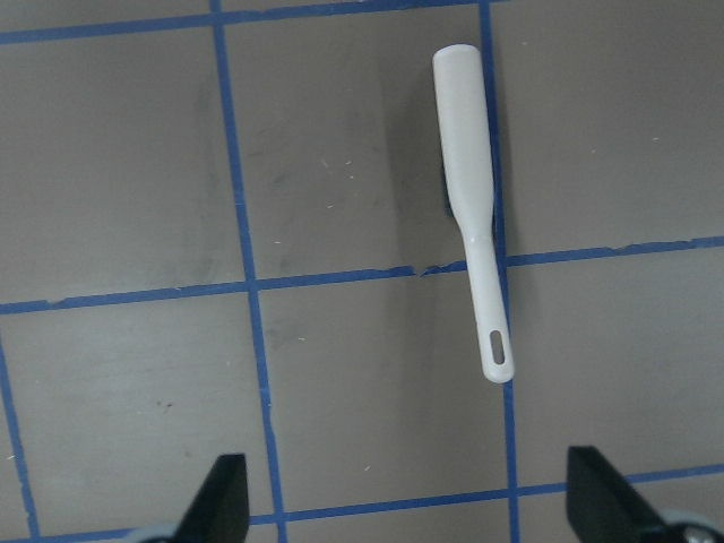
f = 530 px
I'd like the distance from the camera to the spot at column 591, row 317.
A: 90.8 cm
B: 161.5 cm
C: 287.1 cm
D: 51.1 cm
Answer: D: 51.1 cm
Which of the spot at column 499, row 333 and the spot at column 214, row 447 is at the greater distance from the camera?
A: the spot at column 214, row 447
B: the spot at column 499, row 333
Answer: A: the spot at column 214, row 447
How distant is the spot at column 10, row 170 from the spot at column 333, row 285?
A: 30.7 cm
B: 13.2 cm
C: 8.7 cm
D: 20.2 cm
Answer: A: 30.7 cm
What's the range from the camera to the spot at column 333, row 285?
A: 27.7 cm
B: 89.0 cm
C: 49.6 cm
Answer: C: 49.6 cm
